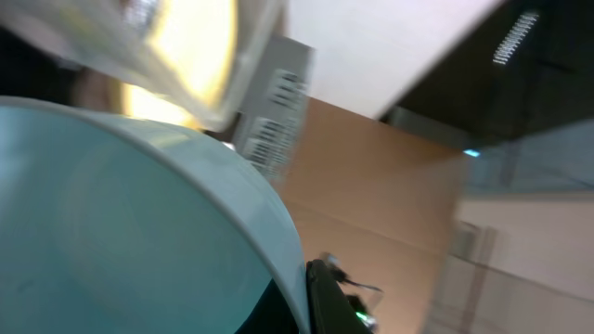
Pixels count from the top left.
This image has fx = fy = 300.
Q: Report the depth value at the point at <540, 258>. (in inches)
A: 70.9in
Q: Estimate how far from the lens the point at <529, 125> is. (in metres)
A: 1.770m
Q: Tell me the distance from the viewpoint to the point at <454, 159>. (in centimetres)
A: 115.8cm
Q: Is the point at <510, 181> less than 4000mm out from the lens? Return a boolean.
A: True
